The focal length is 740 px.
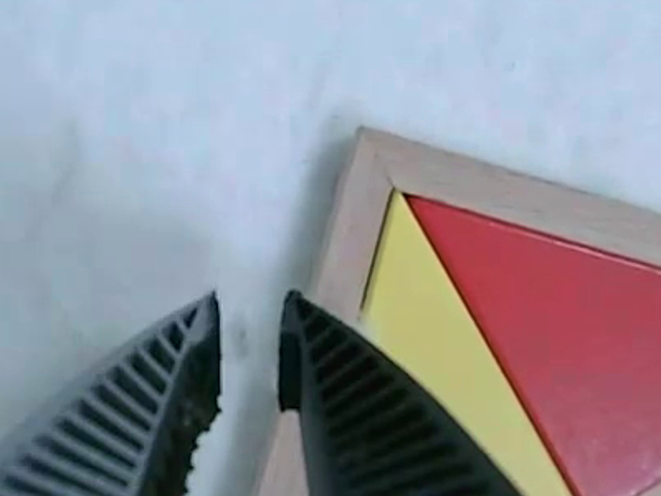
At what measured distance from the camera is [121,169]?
0.141 meters

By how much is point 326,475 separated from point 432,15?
0.095 metres

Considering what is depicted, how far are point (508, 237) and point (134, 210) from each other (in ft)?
0.232

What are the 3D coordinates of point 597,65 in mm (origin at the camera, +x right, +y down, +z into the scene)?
(53, -37, 154)

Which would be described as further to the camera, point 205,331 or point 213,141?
point 213,141

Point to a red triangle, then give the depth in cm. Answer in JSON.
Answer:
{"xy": [610, 339], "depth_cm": 14.5}

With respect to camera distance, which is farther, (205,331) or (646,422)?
(646,422)

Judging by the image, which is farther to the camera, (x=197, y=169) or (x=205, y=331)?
(x=197, y=169)

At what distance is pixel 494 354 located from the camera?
0.142 metres

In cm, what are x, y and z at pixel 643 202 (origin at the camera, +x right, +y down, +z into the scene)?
(6.2, -0.9, 15.5)

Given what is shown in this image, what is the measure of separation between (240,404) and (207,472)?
0.046 ft

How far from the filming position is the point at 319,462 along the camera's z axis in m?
0.096

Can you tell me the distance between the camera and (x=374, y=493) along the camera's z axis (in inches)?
3.52

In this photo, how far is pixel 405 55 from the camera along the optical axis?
14.8 centimetres

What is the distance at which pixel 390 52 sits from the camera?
0.148 meters

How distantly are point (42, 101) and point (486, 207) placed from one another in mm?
87

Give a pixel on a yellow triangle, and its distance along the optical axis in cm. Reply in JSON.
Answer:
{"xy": [445, 356], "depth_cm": 14.1}

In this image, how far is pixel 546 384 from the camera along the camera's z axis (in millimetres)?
144

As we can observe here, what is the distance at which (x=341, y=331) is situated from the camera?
119 mm

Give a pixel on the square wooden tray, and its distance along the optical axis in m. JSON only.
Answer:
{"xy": [349, 240], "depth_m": 0.139}
